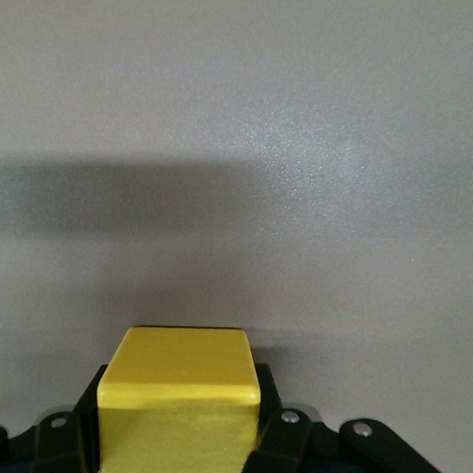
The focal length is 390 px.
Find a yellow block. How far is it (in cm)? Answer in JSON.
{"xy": [180, 397], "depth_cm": 11.7}
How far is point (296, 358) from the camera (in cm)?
16.6
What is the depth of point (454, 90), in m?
0.149
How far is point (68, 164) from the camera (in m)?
0.153
